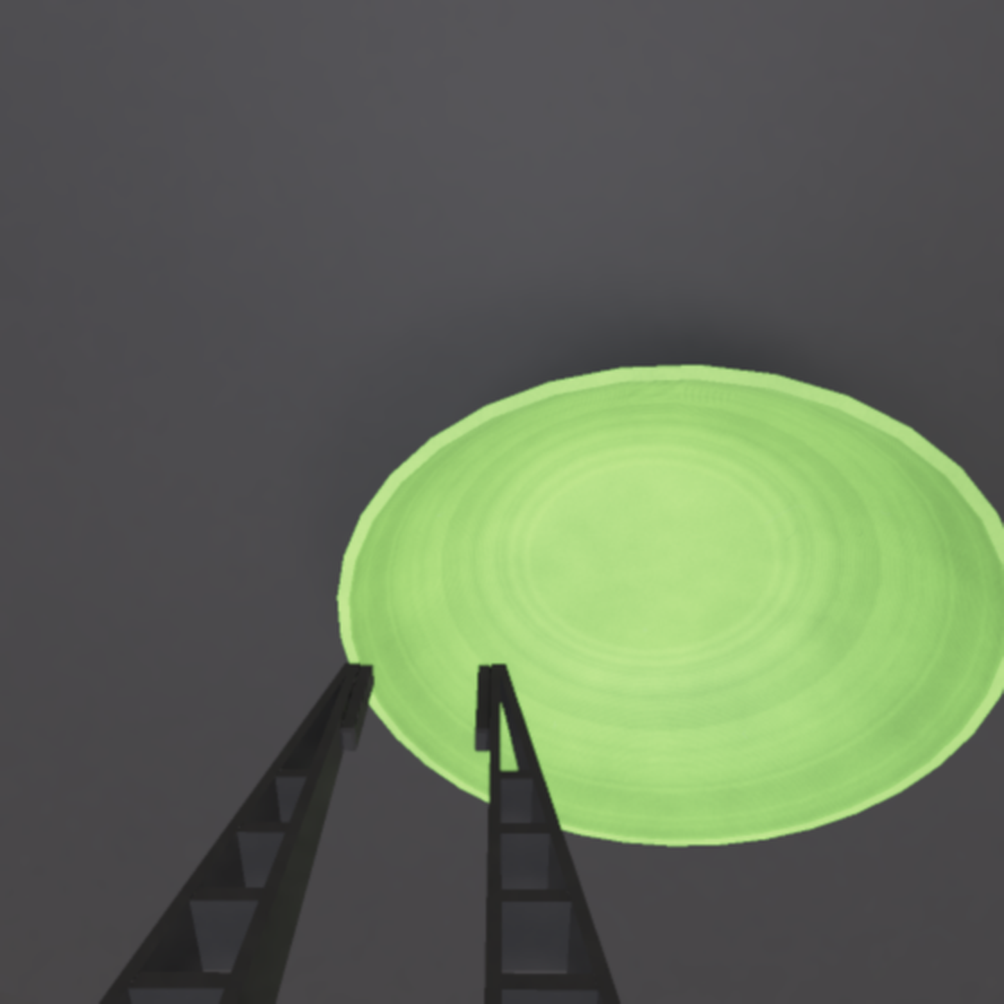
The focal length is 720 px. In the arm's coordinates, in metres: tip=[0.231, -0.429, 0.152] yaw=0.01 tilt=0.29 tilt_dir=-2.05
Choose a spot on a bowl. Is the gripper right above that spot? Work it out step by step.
Bowl: at (683, 601)
Spot straight below the gripper: (494, 438)
Gap right in the image ≈ 0.060 m
Gap up in the image ≈ -0.070 m
Image right, in the arm's axes = (cos(yaw), sin(yaw)) = (cos(0.01), sin(0.01)) = (1.000, 0.010)
Image up, in the arm's axes = (-sin(yaw), cos(yaw)) = (-0.010, 1.000)
Move = gap right · image right + gap up · image up = 0.060 · (1.000, 0.010) + (-0.070) · (-0.010, 1.000) = (0.061, -0.069) m
New position = tip + move = (0.231, -0.429) + (0.061, -0.069) = (0.292, -0.498) m
Distance to move = √(0.061² + (-0.069)²) = 0.092 m
Lined up (within 0.02 m)? 0.092 ≥ 0.02, so no
